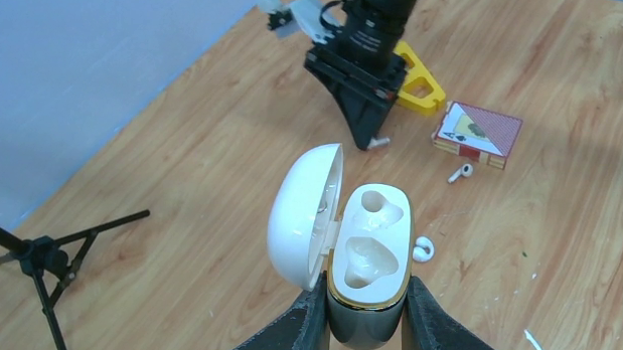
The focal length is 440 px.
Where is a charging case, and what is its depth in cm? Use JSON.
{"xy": [365, 242], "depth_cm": 12.5}
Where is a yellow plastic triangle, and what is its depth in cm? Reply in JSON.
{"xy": [422, 93], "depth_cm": 57.9}
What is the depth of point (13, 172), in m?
0.51
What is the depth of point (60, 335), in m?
0.43
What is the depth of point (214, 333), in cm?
44.5
